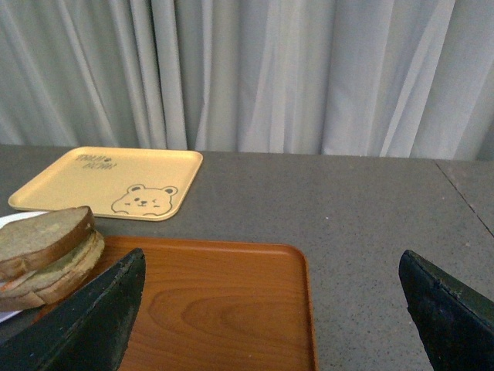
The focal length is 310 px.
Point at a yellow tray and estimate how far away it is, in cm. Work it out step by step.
Location: (126, 183)
Endpoints: (32, 179), (189, 186)
Size in pixels = sqrt((189 - 32)^2 + (186 - 179)^2) = 157 px
Physical size: about 30.9 cm
Distance from the camera = focal length * physical size / size in pixels = 310 * 30.9 / 157 = 61.0 cm
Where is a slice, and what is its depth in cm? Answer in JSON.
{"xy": [36, 241], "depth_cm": 32.5}
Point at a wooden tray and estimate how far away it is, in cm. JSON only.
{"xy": [225, 305], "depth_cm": 35.9}
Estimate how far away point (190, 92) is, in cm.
63.4
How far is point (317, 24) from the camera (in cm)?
54.0
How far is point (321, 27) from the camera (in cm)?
54.3
